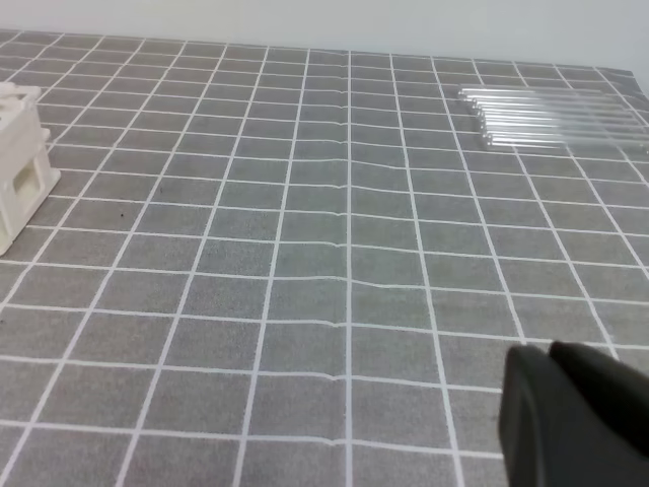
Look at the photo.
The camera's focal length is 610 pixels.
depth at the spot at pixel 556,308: 13.9 inches
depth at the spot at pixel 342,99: 23.4 inches
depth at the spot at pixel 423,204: 17.4 inches
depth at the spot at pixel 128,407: 11.0 inches
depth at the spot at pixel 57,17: 27.7 inches
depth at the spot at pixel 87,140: 19.5 inches
